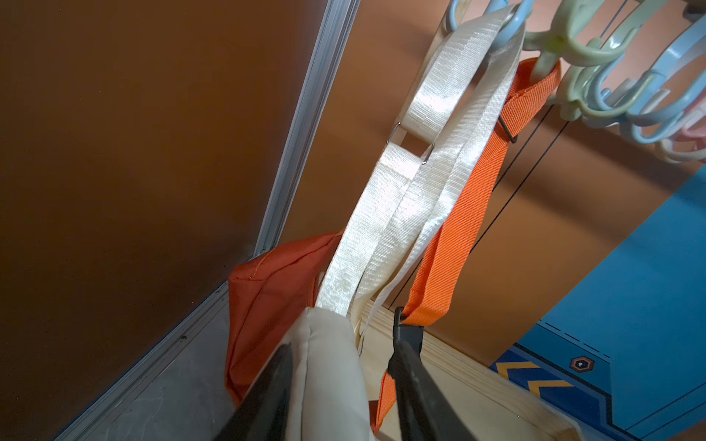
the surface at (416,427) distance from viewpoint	8 centimetres
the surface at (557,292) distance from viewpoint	50 centimetres
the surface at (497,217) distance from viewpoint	48 centimetres
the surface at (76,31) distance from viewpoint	14 centimetres
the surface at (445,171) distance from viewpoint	20 centimetres
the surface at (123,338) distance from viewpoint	31 centimetres
